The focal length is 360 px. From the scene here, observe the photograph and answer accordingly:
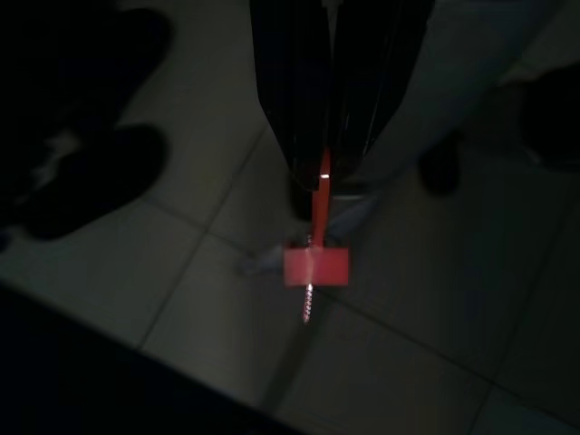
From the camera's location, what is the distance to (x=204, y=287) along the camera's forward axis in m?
0.66

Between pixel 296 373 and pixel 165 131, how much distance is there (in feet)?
1.69

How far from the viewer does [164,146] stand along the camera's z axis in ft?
2.22

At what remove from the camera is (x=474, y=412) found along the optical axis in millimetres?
697

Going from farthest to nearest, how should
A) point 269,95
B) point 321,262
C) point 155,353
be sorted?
1. point 155,353
2. point 321,262
3. point 269,95

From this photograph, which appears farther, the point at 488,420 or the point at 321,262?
the point at 488,420

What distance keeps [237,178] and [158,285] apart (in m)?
0.24

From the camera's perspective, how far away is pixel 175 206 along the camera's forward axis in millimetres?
669

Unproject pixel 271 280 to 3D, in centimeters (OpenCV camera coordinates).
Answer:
(-3.5, 10.3, 67.1)

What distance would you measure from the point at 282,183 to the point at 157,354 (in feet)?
1.27

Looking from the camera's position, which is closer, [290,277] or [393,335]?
[290,277]

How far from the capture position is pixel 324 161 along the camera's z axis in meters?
0.09

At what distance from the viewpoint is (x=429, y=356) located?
691mm

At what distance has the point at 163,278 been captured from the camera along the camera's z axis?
657 mm

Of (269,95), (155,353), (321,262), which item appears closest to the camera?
(269,95)

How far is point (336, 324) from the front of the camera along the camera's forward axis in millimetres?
675

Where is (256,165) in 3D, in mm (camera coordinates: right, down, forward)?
(-65, -113, 686)

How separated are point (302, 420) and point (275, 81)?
70.5 centimetres

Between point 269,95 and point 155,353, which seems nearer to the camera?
point 269,95

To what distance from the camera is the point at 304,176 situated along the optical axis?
0.09 m

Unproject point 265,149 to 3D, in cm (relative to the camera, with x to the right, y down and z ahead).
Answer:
(-4.8, -14.3, 68.9)

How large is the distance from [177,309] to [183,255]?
0.10 meters

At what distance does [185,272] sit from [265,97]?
62.0 centimetres
